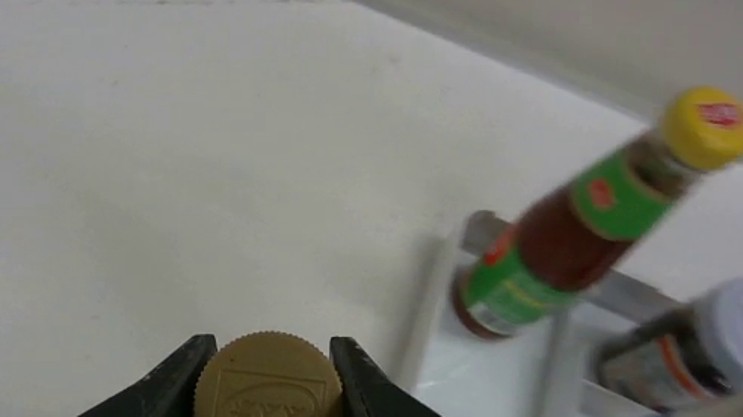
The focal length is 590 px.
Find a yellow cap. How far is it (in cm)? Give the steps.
Pixel: (710, 129)
Opposite edges: (677, 97), (738, 158)
Size in pixels = √((738 − 677)² + (158 − 97)²) = 86 px
Actual size ≈ 3.2 cm
Distance = focal length × actual size ÷ size in pixels = 590 × 3.2 ÷ 86 = 22.0 cm
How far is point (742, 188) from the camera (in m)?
0.482
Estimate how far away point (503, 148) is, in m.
0.454
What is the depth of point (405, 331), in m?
0.375
